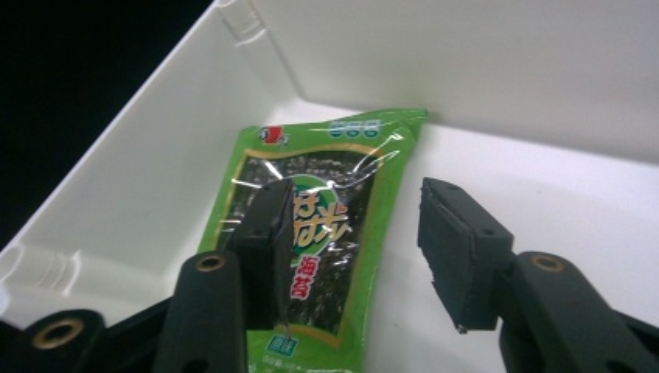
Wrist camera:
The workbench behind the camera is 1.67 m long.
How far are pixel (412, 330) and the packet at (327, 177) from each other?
81 mm.
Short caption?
Green seaweed snack packet in a white bin
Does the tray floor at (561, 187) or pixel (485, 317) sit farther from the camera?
The tray floor at (561, 187).
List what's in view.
A green snack packet, a white plastic bin and two black gripper fingers.
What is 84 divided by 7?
84 divided by 7 is 12.
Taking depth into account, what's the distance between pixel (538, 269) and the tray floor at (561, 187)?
103 mm.
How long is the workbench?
1.67 m
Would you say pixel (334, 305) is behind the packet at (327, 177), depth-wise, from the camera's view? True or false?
False.
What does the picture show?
A black two-fingered gripper reaches into a white bin towards a green packet of seaweed.
